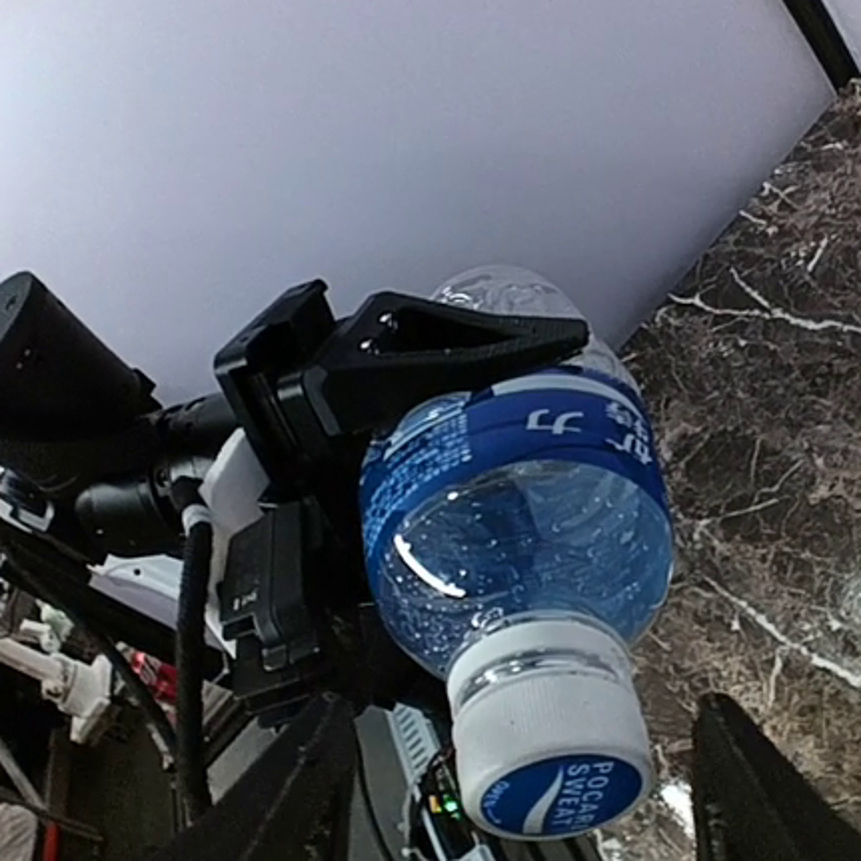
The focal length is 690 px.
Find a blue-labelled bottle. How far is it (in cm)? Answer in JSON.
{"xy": [520, 532], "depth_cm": 12.7}
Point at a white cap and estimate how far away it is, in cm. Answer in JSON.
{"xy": [550, 740], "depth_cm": 8.6}
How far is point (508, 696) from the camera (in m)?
0.094
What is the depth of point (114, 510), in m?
0.220
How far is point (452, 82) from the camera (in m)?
0.565
